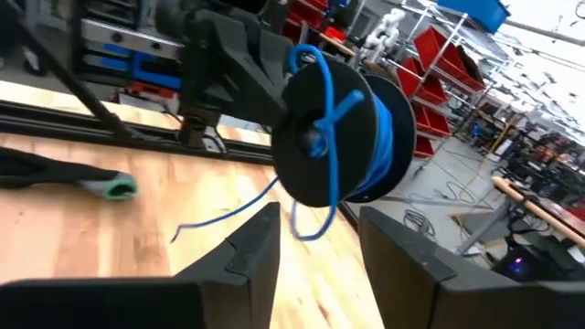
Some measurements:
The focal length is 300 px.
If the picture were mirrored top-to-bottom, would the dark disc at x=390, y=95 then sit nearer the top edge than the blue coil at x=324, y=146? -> no
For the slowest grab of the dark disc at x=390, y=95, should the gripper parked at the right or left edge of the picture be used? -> left
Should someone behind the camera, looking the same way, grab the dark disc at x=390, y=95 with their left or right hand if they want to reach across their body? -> left
